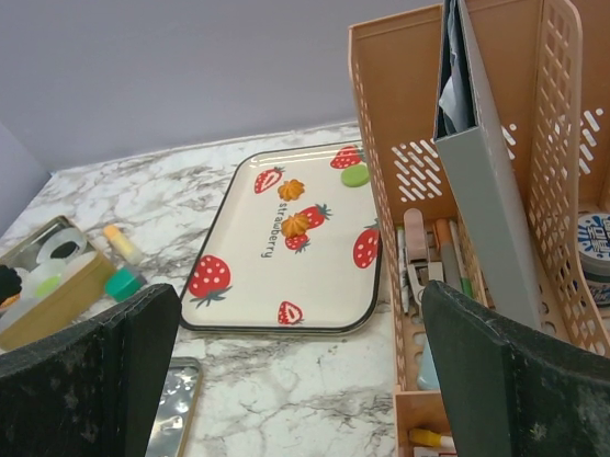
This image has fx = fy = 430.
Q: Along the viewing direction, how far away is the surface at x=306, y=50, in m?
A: 0.714 metres from the camera.
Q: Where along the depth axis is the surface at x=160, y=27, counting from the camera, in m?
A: It's about 0.729 metres away.
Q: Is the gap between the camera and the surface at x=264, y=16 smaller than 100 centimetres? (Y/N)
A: Y
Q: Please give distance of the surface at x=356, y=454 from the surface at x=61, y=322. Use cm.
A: That's roughly 46.4 centimetres.
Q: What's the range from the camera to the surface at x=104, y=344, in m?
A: 0.100 metres, roughly.
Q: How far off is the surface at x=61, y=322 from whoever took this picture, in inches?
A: That's 24.4 inches.
